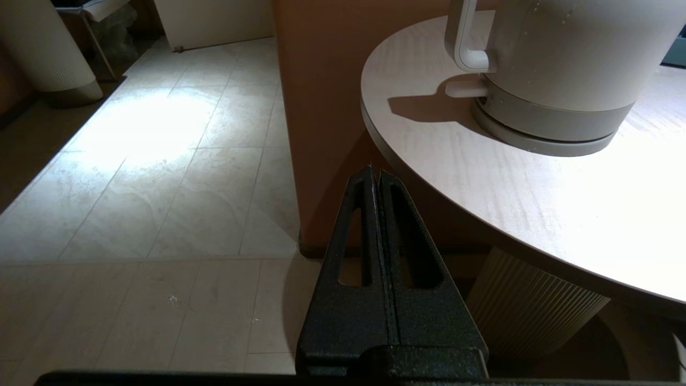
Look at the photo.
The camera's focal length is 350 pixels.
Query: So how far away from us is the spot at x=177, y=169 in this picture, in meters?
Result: about 1.441 m
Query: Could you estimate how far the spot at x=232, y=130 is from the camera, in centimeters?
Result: about 163.5 cm
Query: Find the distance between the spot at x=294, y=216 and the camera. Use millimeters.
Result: about 1259 mm
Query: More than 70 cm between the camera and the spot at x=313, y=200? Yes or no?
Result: yes
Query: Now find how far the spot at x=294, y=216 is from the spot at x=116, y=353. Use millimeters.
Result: about 649 mm
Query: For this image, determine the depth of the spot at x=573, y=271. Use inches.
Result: about 9.7 in
